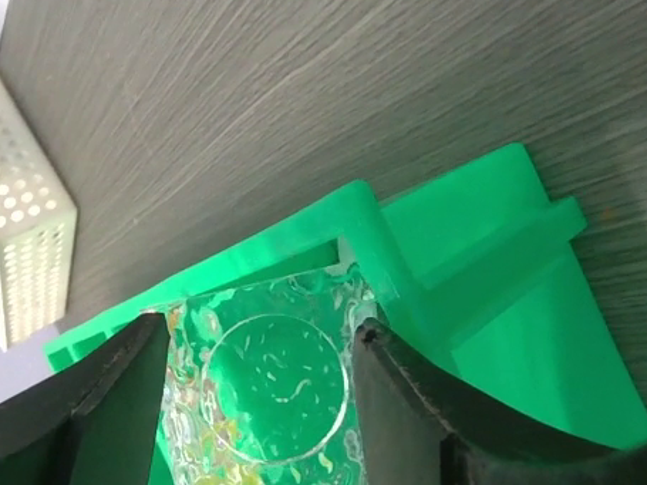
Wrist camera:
Q: Range to pixel (x=310, y=462) in m? Roughly is fine.
A: It's roughly 0.16 m from the lens.
Q: Range to pixel (x=407, y=283) in m? Roughly is fine.
A: It's roughly 0.13 m from the lens.
Q: Range to pixel (x=80, y=3) in m? Roughly is fine.
A: It's roughly 0.38 m from the lens.
Q: Range to pixel (x=384, y=100) in m? Roughly is fine.
A: It's roughly 0.23 m from the lens.
Q: Range to pixel (x=367, y=228) in m? Roughly is fine.
A: It's roughly 0.13 m from the lens.
